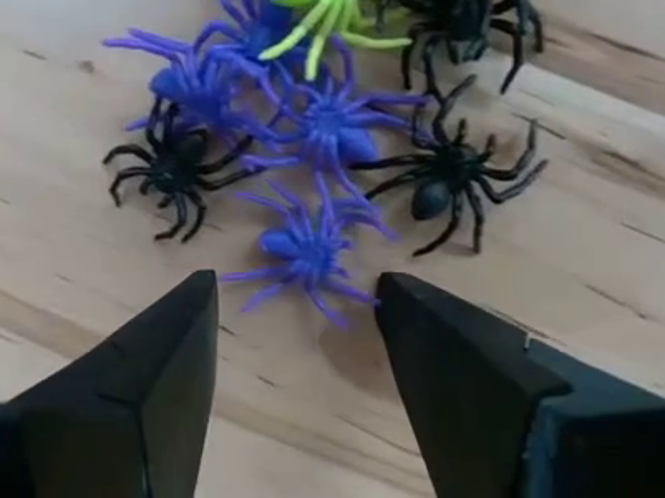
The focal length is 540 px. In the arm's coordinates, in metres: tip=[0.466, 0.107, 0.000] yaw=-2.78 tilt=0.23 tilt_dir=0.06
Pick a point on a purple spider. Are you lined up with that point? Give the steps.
Purple spider: pixel (297, 251)
Going straight down, the gripper lands at: (314, 280)
Gap right in the picture ≈ -0.003 m
Gap up in the picture ≈ 0.006 m
Picture right, in the arm's axes = (cos(yaw), sin(yaw)) = (cos(-2.78), sin(-2.78)) = (-0.935, -0.354)
Picture up, in the arm's axes = (-sin(yaw), cos(yaw)) = (0.354, -0.935)
Move = gap right * picture right + gap up * picture up = -0.003 * (-0.935, -0.354) + 0.006 * (0.354, -0.935) = (0.005, -0.005) m
Target = tip + move = (0.466, 0.107) + (0.005, -0.005) = (0.471, 0.102) m
Distance to move = sqrt(0.005^2 + (-0.005)^2) = 0.007 m
Lined up (within 0.02 m)? 0.007 < 0.02, so yes
